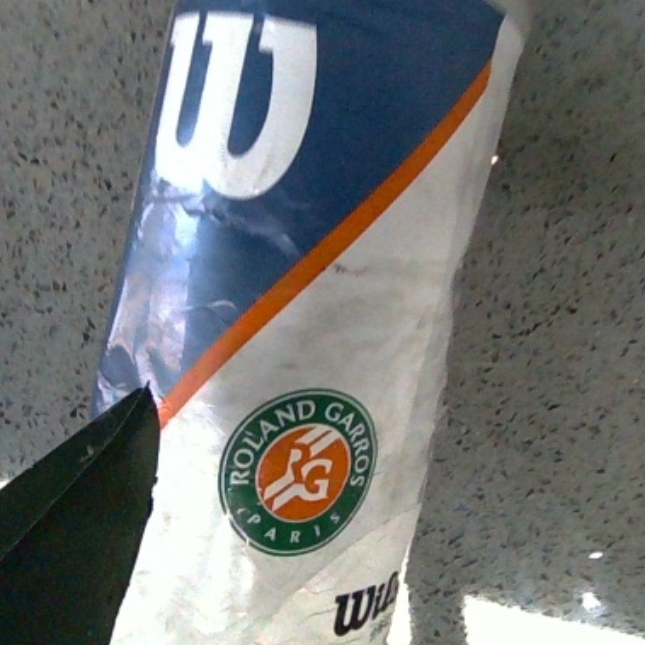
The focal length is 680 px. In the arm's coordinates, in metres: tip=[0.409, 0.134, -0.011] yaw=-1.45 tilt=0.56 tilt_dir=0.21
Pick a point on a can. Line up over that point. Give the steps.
Can: at (344, 51)
Where the gripper would land: (425, 383)
Offset right in the picture ≈ -0.014 m
Offset up in the picture ≈ 0.057 m
Picture right, in the arm's axes = (cos(yaw), sin(yaw)) = (cos(-1.45), sin(-1.45)) = (0.121, -0.993)
Picture up, in the arm's axes = (-sin(yaw), cos(yaw)) = (0.993, 0.121)
Move = offset right × picture right + offset up × picture up = -0.014 × (0.121, -0.993) + 0.057 × (0.993, 0.121) = (0.055, 0.021) m
New position = tip + move = (0.409, 0.134) + (0.055, 0.021) = (0.464, 0.155) m
Distance to move = √(0.055² + 0.021²) = 0.059 m
Already lined up (within 0.02 m)? 0.059 ≥ 0.02, so no
